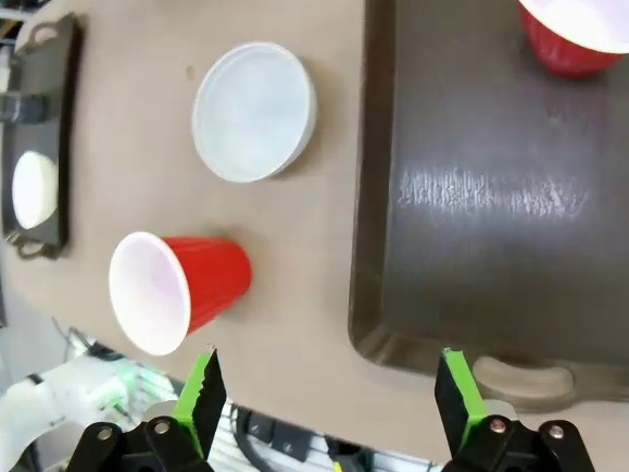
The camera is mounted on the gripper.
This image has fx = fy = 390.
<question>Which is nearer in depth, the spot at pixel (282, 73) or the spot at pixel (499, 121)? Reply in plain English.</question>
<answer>I'd say the spot at pixel (499, 121).</answer>
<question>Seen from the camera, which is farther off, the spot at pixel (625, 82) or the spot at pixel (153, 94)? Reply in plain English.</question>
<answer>I'd go with the spot at pixel (153, 94).</answer>
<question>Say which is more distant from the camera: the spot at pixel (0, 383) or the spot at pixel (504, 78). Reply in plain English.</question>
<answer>The spot at pixel (0, 383), I'd say.</answer>
